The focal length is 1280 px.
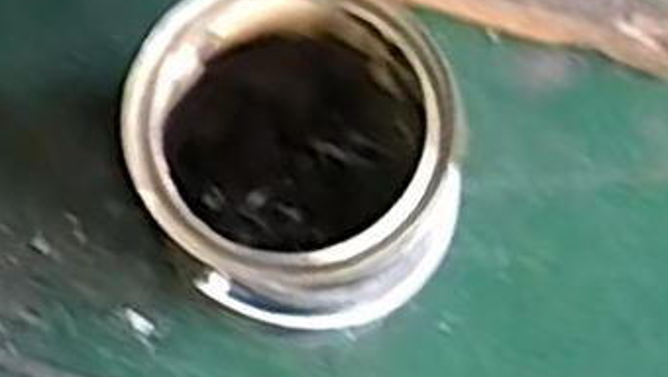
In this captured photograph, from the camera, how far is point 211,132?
30.63 inches

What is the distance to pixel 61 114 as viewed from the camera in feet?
2.578

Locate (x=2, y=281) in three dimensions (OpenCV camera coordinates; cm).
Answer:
(-19.8, 5.6, 76.0)

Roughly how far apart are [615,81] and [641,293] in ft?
0.429

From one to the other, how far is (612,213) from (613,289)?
46mm

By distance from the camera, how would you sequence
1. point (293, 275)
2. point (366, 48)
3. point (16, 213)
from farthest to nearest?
point (16, 213) → point (366, 48) → point (293, 275)

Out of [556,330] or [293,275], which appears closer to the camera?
[293,275]

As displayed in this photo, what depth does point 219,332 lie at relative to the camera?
747 mm

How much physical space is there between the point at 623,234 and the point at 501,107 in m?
0.105

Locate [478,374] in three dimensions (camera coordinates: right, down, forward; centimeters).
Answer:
(8.3, 10.7, 73.8)

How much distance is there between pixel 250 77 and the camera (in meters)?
0.780

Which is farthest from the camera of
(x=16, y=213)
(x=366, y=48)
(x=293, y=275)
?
(x=16, y=213)

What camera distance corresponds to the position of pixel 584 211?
0.771 metres

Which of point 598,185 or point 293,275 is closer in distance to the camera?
point 293,275

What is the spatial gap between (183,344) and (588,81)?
291mm

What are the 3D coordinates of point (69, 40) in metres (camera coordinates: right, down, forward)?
(-0.164, -0.092, 0.795)

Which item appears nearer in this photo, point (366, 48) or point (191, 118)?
point (366, 48)

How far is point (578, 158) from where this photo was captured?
0.780 metres

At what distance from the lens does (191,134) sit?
782 millimetres

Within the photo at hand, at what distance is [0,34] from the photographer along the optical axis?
80.0 centimetres

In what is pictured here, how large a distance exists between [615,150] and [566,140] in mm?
29

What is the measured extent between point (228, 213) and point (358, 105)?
3.96 inches

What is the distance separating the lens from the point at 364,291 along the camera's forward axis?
26.41 inches
